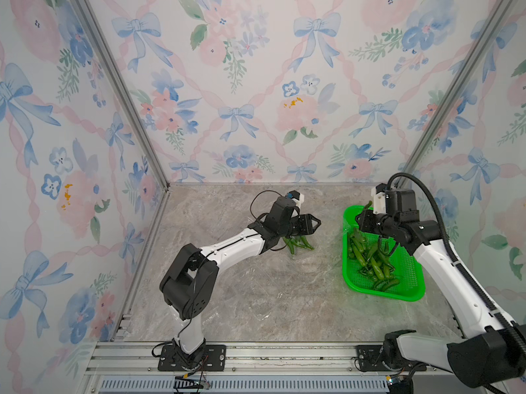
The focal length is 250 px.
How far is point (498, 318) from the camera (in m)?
0.41
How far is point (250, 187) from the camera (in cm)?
122.2
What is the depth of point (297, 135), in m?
1.06
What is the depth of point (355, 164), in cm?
118.3
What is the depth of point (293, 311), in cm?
85.1
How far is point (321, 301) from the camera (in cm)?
87.4
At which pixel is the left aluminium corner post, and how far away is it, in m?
(97, 27), 0.740 m
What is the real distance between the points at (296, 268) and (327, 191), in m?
0.45
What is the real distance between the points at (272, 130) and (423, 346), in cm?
87.6
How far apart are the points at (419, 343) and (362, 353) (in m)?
0.23
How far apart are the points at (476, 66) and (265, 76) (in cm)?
69.7
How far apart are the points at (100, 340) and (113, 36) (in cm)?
97.1
